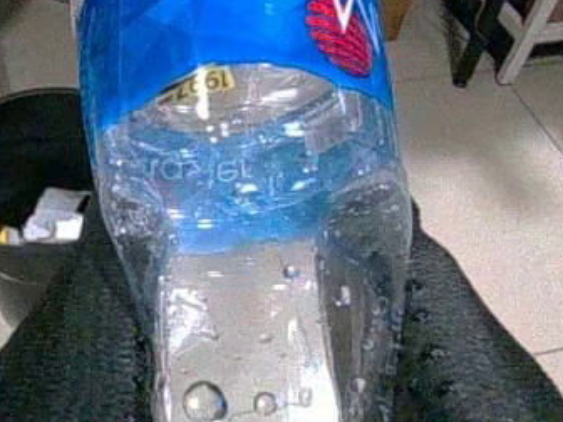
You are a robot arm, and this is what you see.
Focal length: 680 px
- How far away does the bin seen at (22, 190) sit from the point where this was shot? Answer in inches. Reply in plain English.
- The range from the camera to the bin seen at (22, 190) is 33.6 inches.
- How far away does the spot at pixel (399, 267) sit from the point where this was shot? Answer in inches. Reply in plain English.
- The range from the camera to the spot at pixel (399, 267) is 3.1 inches.
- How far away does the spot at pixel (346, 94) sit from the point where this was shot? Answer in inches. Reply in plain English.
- The range from the camera to the spot at pixel (346, 94) is 3.2 inches.
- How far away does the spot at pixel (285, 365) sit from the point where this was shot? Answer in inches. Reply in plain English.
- The range from the camera to the spot at pixel (285, 365) is 3.0 inches.
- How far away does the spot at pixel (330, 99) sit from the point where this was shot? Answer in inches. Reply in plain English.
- The range from the camera to the spot at pixel (330, 99) is 3.2 inches.
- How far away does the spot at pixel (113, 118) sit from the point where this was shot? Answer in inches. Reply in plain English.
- The range from the camera to the spot at pixel (113, 118) is 3.1 inches.
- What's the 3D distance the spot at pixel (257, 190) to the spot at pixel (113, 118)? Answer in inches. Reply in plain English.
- Between the spot at pixel (257, 190) and the spot at pixel (113, 118), the distance is 0.8 inches.
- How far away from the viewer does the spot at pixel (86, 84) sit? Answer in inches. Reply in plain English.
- The depth of the spot at pixel (86, 84) is 3.3 inches.
